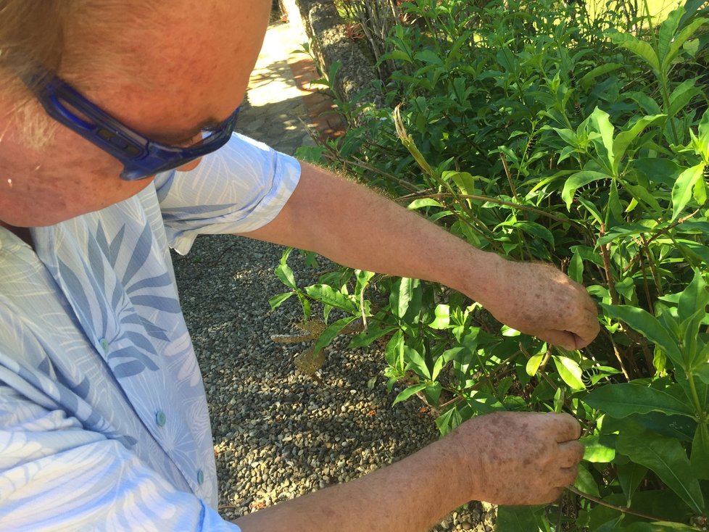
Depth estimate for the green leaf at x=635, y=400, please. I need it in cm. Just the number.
85.3
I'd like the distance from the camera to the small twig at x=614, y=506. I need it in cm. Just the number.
94.8
